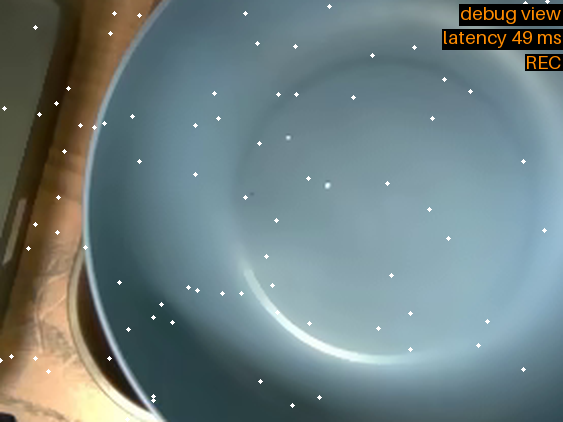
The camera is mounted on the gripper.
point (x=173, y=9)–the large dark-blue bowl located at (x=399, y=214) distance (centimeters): 11.1
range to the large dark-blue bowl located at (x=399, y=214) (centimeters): 25.0
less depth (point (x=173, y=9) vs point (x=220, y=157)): point (x=173, y=9)
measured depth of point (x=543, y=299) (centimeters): 24.5
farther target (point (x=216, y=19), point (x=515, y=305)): point (x=515, y=305)
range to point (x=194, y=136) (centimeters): 23.3
